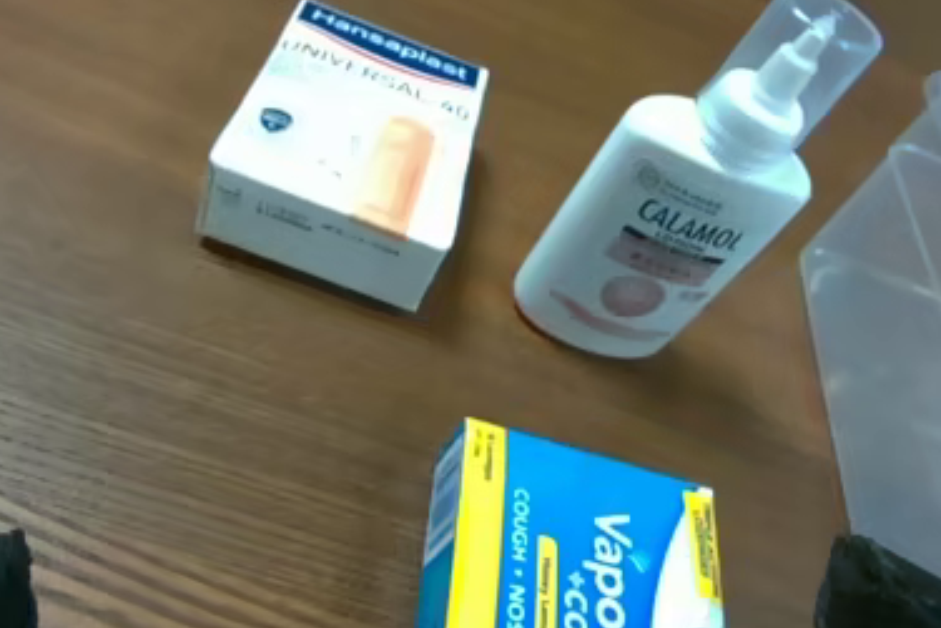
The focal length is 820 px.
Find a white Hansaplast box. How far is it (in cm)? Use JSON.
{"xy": [337, 174], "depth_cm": 26.1}
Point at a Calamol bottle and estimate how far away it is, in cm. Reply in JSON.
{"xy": [688, 194], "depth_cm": 23.9}
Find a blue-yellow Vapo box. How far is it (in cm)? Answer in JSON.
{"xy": [570, 599], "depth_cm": 20.5}
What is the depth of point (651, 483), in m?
0.238
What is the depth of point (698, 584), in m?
0.220
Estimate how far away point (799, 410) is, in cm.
32.2
